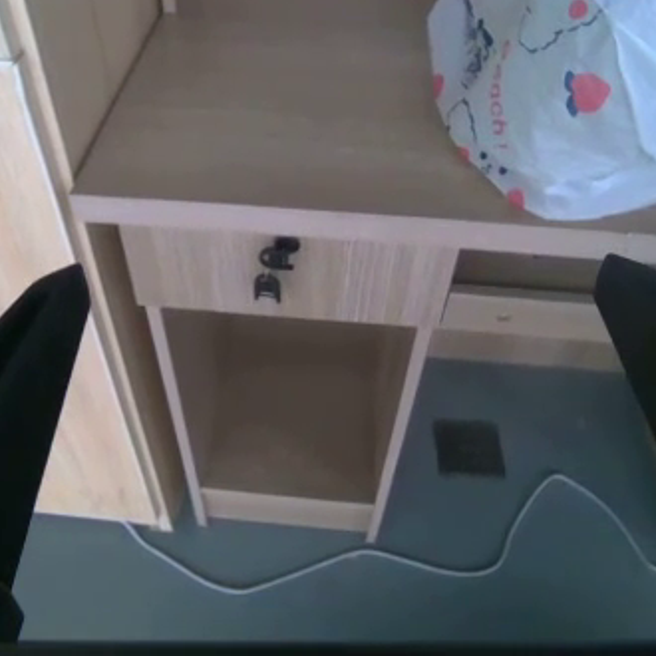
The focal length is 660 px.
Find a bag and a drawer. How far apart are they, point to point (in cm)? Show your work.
Bag: at (599, 92), depth ≈ 40.9 cm
Drawer: at (360, 281), depth ≈ 57.5 cm
Difference across the image ≈ 17.1 cm
Depth difference = 57.5 − 40.9 = 16.6 cm
Straight-line distance = √(difference across the image² + depth difference²) = √(17.1² + 16.6²) = 23.8 cm
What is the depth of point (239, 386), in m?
1.041
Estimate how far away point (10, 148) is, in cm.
49.2
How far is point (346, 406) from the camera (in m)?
1.023
